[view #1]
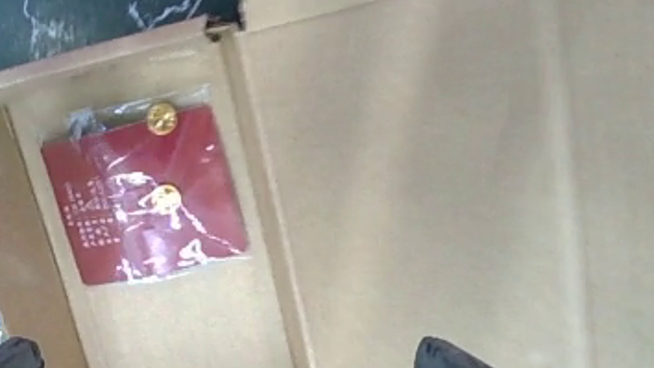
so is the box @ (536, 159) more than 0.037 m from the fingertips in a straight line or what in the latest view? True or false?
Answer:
True.
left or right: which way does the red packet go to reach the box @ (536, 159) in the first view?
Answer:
Right.
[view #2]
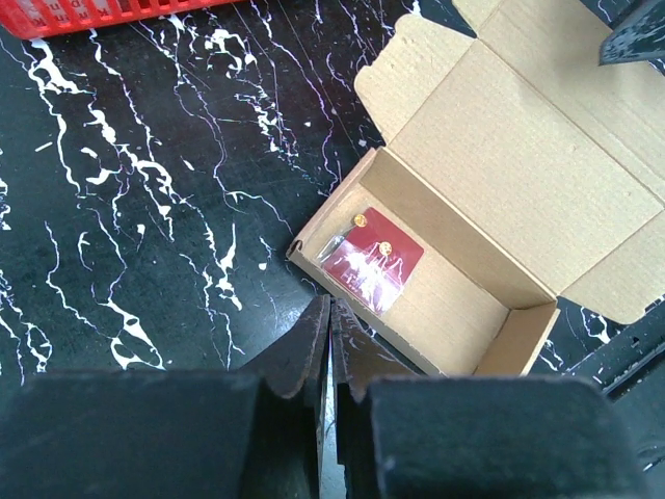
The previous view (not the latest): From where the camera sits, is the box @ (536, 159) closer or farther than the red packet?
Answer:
Closer.
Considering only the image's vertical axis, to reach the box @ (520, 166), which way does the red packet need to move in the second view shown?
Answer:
Up.
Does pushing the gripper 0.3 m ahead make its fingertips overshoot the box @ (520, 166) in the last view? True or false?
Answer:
True.
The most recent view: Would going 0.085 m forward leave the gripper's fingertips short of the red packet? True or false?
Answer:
True.
